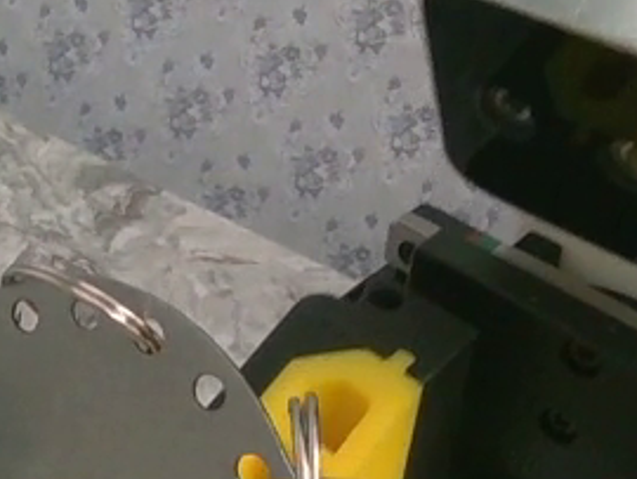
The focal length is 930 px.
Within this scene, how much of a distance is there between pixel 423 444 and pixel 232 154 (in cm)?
62.8

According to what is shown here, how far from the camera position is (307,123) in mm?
740

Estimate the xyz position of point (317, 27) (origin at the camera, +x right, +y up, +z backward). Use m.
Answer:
(-0.001, 0.165, -0.710)

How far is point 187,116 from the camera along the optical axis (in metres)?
0.762

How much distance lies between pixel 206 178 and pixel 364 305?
24.99 inches

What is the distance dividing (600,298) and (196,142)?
0.639 m

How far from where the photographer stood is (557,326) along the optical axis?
0.145 meters

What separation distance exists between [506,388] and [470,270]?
0.021m

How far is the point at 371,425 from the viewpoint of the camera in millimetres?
135

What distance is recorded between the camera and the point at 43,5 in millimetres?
756

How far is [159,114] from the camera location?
0.767 m

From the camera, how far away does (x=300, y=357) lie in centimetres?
14.4

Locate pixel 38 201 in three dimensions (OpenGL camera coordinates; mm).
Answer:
(-186, 25, -611)

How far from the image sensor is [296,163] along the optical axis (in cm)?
75.4

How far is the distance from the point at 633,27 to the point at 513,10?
0.045 feet

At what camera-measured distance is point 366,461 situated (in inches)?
5.20

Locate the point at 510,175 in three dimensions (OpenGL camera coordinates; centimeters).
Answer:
(2.7, 0.9, -13.0)

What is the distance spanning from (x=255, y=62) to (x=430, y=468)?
603mm
